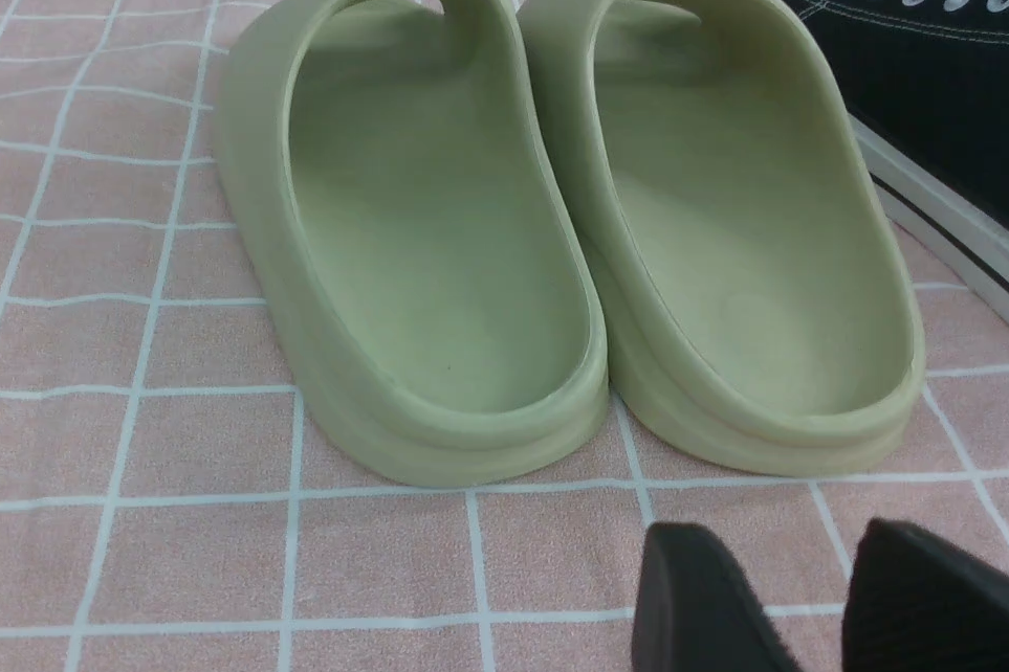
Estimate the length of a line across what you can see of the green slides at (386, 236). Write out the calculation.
True span: about 9.6 cm
Endpoints: (256, 275), (558, 186)
Span in pixels = sqrt((558 - 256)^2 + (275 - 186)^2) = 315 px
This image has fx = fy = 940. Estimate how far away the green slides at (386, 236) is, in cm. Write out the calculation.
Depth = focal length * true span / span in pixels = 940 * 9.6 / 315 = 28.6 cm
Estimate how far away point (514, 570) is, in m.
0.242
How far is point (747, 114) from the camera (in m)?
0.332
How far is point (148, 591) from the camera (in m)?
0.234
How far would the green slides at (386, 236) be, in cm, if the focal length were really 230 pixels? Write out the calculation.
Depth = focal length * true span / span in pixels = 230 * 9.6 / 315 = 7.0 cm
